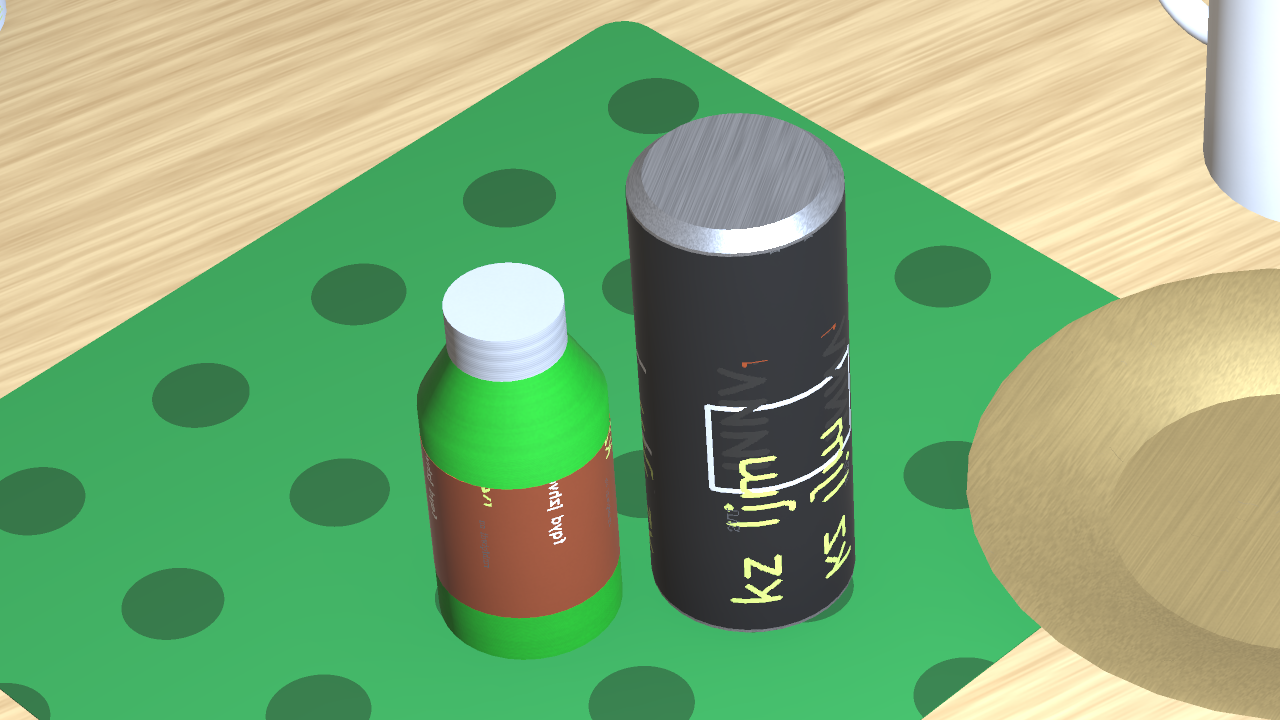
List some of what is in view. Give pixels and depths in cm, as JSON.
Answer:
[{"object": "can", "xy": [744, 369], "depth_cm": 107.4}]

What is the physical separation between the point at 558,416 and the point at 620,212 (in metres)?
0.189

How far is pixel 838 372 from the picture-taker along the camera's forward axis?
109.3 cm

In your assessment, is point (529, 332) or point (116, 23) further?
point (116, 23)

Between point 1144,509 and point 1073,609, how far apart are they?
2.06 inches

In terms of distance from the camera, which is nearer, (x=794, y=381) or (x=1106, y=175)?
(x=794, y=381)

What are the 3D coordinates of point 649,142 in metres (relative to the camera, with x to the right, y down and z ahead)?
(0.003, -0.064, 1.294)

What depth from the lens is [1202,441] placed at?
3.864 ft

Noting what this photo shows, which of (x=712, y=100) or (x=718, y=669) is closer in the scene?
(x=718, y=669)

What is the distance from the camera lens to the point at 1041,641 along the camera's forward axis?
3.709ft

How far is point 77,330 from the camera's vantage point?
124.3 centimetres

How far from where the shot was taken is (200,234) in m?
1.273

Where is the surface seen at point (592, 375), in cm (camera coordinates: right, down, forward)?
(-1.2, 0.4, 110.2)

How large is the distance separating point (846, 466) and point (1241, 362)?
137 mm

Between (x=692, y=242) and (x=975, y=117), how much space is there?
262 mm

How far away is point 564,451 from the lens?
1.093 meters

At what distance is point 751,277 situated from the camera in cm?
105.5

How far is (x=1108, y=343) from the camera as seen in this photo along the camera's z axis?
1.194 metres
